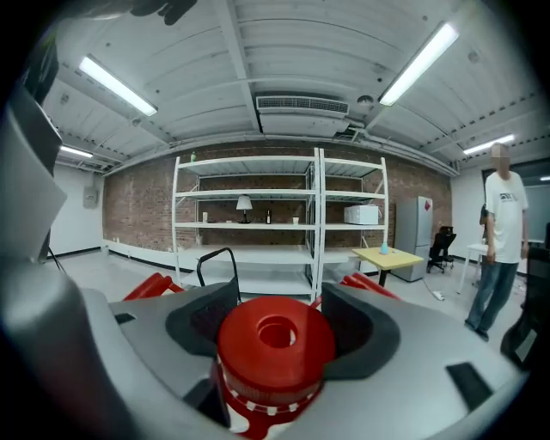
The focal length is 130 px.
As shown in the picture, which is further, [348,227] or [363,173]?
[363,173]

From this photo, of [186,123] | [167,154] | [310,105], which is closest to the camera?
[310,105]

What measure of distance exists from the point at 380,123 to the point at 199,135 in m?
3.731

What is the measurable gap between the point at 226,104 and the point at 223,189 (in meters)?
1.468

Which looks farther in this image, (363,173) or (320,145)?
(320,145)

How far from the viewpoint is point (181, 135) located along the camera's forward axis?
2162mm

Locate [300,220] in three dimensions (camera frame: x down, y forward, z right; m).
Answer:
(0.025, 2.231, 0.381)

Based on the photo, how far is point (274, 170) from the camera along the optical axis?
205.3 centimetres

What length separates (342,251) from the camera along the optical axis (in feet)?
6.360

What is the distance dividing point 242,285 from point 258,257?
513 mm

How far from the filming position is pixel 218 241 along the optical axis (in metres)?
2.274

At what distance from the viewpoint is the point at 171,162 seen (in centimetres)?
223.8

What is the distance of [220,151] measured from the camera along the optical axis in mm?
2237

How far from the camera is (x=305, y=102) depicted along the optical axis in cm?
140.4

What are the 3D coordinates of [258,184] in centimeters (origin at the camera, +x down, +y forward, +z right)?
(-61.5, 222.3, -36.0)

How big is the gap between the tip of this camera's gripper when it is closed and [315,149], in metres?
1.784

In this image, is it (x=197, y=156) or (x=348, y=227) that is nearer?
(x=348, y=227)

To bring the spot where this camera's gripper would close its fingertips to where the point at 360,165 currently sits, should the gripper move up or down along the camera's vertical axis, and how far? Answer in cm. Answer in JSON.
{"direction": "up", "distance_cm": 80.1}

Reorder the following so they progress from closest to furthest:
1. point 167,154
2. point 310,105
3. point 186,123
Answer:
point 310,105 → point 186,123 → point 167,154

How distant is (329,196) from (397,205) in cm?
160.4

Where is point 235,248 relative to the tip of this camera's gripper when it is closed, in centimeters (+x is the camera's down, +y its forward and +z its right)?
(44.0, 193.3, -69.7)

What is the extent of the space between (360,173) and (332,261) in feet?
5.061

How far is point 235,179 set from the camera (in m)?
2.227

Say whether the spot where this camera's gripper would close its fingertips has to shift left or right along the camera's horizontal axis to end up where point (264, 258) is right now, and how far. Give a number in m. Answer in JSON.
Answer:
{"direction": "left", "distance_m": 0.182}

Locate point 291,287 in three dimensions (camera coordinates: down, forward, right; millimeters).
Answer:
(966, 1686, 186)

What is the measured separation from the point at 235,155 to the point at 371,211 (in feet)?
8.142

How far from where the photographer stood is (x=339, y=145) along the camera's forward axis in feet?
7.213
